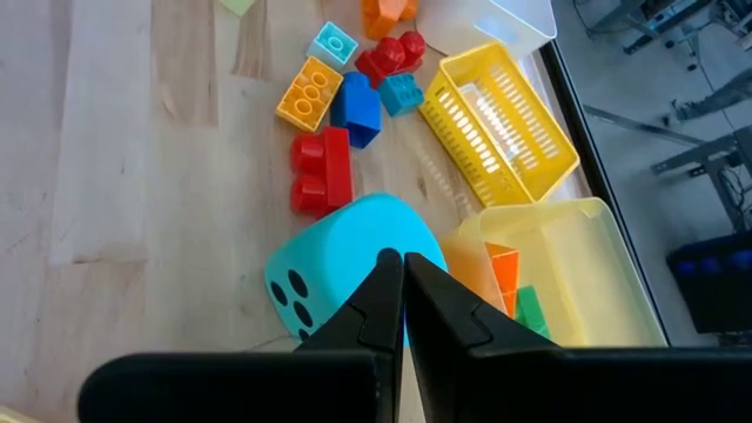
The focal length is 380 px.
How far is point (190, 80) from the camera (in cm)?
27.3
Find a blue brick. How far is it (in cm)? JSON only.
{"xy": [356, 106], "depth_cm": 30.0}
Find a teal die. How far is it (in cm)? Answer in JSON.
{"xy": [320, 266], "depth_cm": 18.7}
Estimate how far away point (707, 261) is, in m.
2.020
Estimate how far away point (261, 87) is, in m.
0.301
